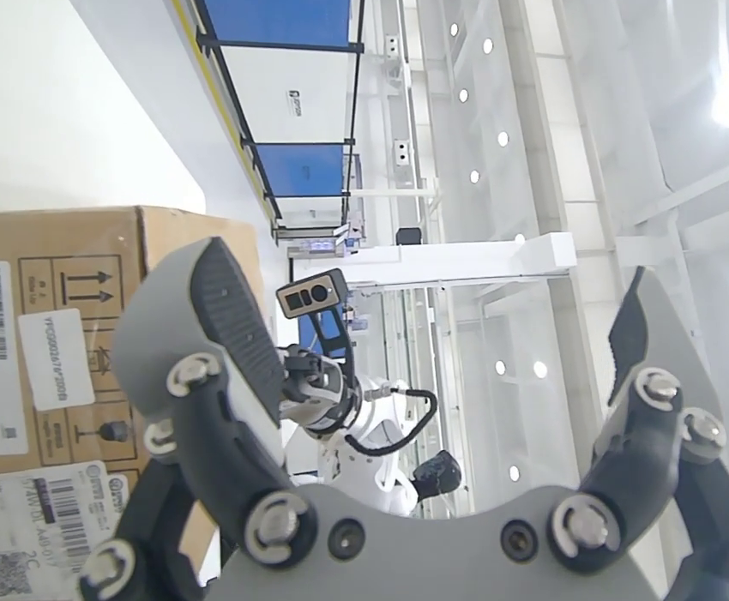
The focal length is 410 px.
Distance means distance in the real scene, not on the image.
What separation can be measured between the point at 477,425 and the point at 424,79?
6.29 m

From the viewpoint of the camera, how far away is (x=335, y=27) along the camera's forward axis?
2.68 m

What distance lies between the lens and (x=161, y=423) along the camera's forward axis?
0.09 m

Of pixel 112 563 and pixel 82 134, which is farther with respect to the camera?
pixel 82 134

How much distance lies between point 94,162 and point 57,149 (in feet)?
0.21

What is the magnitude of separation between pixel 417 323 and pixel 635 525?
754.0 cm

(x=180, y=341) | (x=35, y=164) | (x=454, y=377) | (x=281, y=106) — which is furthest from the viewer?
(x=454, y=377)

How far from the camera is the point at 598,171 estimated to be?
491.2 centimetres

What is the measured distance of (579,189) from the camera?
4964 millimetres

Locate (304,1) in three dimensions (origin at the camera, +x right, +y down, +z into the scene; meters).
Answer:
(-0.413, -1.908, 2.470)

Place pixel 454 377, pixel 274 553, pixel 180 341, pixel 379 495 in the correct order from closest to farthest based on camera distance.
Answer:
pixel 274 553
pixel 180 341
pixel 379 495
pixel 454 377

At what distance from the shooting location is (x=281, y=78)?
3.19 metres

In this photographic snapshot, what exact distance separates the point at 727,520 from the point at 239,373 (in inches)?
3.59

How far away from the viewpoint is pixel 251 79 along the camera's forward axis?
3.21m

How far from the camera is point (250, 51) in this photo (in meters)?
2.91

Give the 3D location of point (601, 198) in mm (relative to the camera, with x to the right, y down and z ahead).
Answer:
(3131, -1333, 4926)

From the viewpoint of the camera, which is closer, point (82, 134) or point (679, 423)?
point (679, 423)

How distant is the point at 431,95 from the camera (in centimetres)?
708.6

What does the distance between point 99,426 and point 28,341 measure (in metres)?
0.05

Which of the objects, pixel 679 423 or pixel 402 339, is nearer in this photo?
pixel 679 423

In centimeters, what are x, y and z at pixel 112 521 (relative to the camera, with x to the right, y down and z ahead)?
(-13.3, 11.7, 24.7)

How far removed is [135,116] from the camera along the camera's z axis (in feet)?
1.84

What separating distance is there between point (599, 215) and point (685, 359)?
231.05 inches
